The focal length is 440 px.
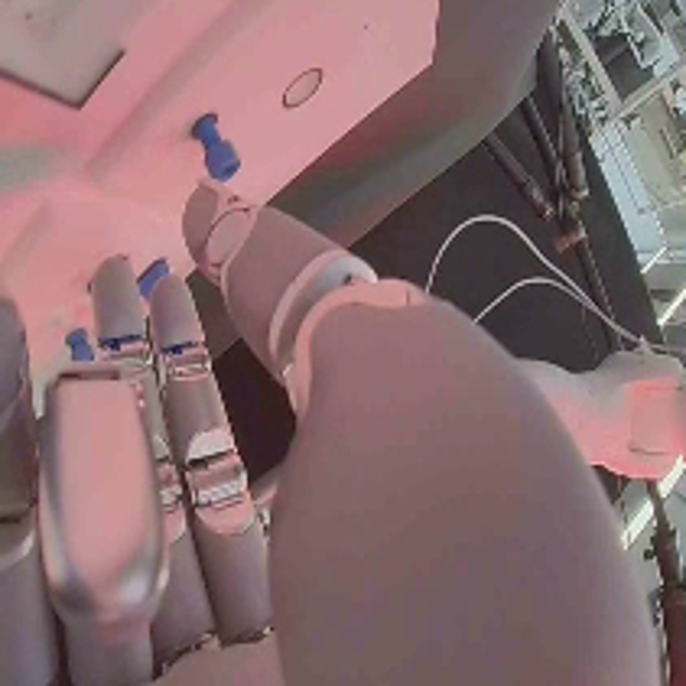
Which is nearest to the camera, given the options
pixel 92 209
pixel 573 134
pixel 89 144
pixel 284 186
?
pixel 89 144

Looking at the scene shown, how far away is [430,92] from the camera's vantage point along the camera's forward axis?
33.1cm

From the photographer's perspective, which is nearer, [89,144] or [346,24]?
[89,144]

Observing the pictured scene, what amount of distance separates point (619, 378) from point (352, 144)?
35.5 cm

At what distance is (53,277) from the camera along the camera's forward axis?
177 millimetres

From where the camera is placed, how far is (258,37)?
0.463 feet

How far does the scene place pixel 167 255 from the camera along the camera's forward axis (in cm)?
24.3

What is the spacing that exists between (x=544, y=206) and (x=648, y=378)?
1.117ft

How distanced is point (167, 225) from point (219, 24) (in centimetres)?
11.1

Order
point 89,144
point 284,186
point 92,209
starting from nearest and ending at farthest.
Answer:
1. point 89,144
2. point 92,209
3. point 284,186

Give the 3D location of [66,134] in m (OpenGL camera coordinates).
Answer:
(-0.087, 0.055, -0.118)

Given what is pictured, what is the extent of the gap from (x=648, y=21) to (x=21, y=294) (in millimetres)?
4164

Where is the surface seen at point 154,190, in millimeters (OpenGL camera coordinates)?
(-83, 56, -180)

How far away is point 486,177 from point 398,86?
533 millimetres

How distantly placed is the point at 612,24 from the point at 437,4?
3882 millimetres

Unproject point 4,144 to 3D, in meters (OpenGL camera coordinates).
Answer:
(-0.098, 0.049, -0.101)

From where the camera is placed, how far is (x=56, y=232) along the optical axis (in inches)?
6.00

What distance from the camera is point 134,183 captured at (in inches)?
6.54

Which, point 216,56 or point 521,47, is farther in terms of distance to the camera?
point 521,47

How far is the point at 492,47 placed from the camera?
0.323 m

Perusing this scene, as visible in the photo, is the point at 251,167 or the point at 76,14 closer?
the point at 76,14

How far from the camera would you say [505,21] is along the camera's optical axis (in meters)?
0.289

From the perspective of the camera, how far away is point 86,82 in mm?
88
